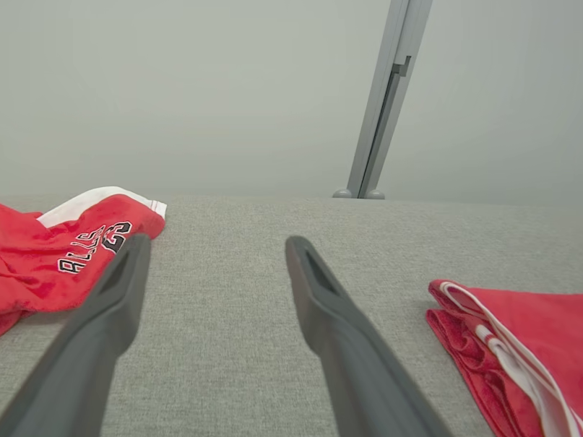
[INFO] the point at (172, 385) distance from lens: 20 centimeters
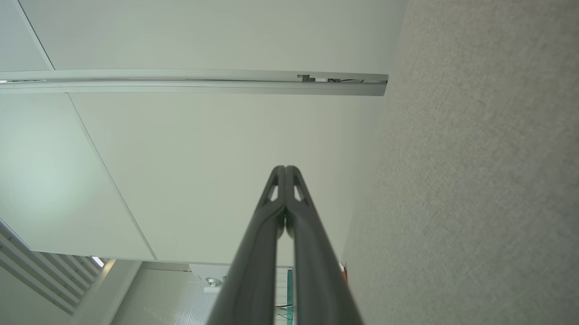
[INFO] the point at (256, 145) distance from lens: 77 centimeters
